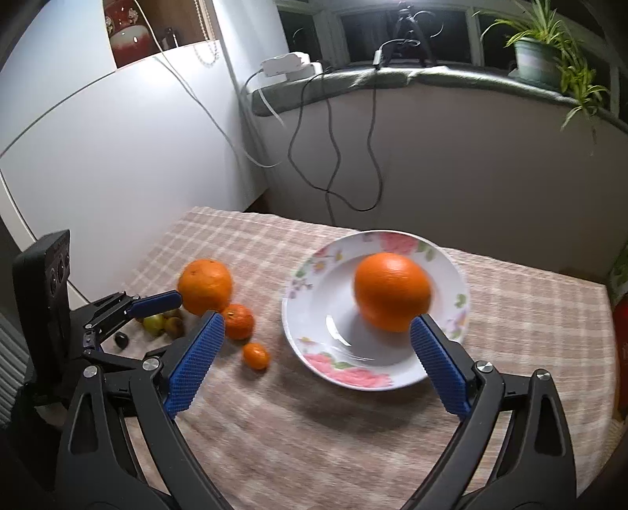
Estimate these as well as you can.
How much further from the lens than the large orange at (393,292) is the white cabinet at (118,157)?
15.9 cm
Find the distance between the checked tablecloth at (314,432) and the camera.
16.0 cm
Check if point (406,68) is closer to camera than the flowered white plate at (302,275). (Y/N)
N
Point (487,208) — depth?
45.9 cm
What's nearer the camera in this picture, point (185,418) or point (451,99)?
Point (185,418)
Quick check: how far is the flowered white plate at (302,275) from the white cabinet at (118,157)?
44.6 cm
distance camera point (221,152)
58.0 cm
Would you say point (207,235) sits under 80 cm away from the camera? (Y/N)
Y
